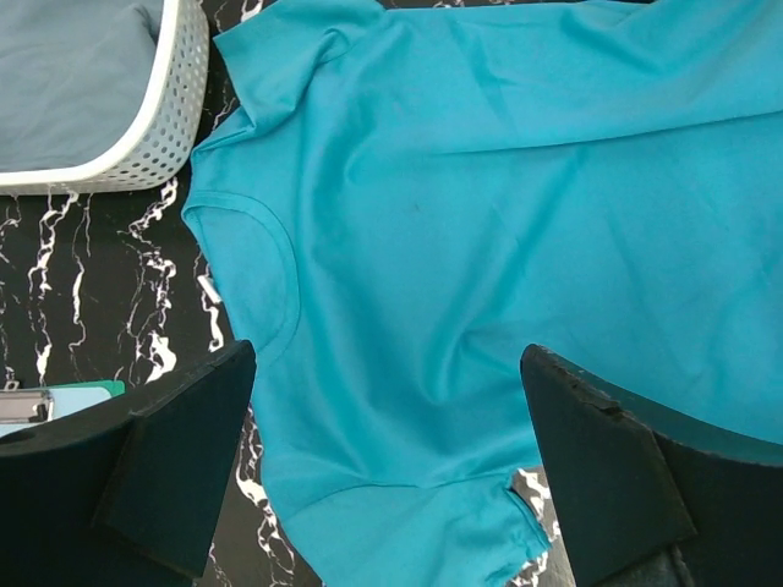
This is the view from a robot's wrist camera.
Which side of the image would the teal t-shirt located at (x=433, y=192) move toward on its way to the white basket located at (x=153, y=149), the left or the right? left
If we drive the gripper forward 0.13 meters, do the fingertips go past the point where they'd be even with the white basket located at (x=153, y=149)? Answer yes or no. no
